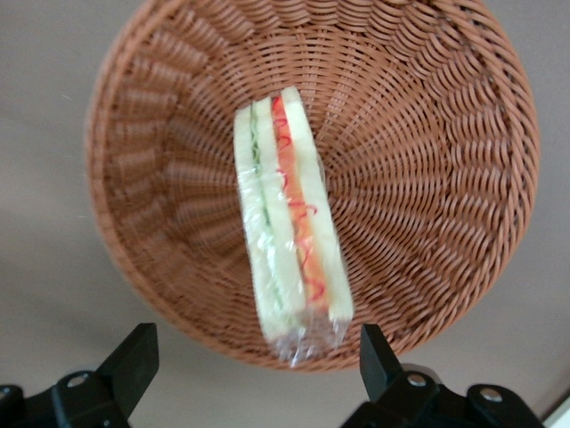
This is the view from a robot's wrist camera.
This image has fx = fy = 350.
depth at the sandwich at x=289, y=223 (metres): 0.189
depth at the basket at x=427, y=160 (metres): 0.264
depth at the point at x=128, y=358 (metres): 0.121
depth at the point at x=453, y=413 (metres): 0.097
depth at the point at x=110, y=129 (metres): 0.222
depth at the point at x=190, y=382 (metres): 0.366
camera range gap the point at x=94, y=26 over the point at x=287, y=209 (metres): 0.057
